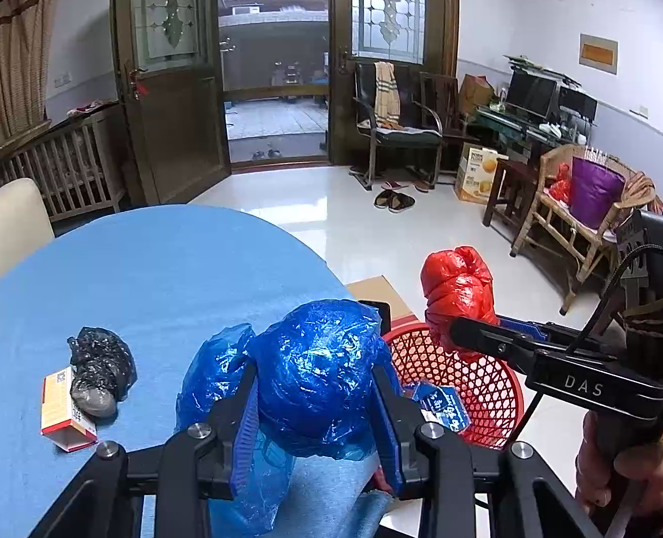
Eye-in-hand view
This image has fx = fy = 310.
Question: Tell me the distance from the viewpoint to point (x=210, y=222). I need it in feet. Just the number.
Answer: 1.9

Question: Tell me the distance from the viewpoint to point (x=449, y=458). I need it in feet. Just the number.
Answer: 0.2

Question: Tell me the distance from the viewpoint to point (x=258, y=69). I need it in feet. Just the number.
Answer: 7.2

Question: Tell me the distance from the viewpoint to point (x=494, y=193). I need it in feet. Just the number.
Answer: 5.8

Question: Tell me the distance from the viewpoint to point (x=561, y=179). I need it in feet. Just the number.
Answer: 4.3

Question: Tell me the distance from the viewpoint to point (x=161, y=155). I need it in feet. Just the number.
Answer: 5.7

Question: i need the depth for point (x=234, y=153)
I need it in feet. Just the number.
Answer: 8.9

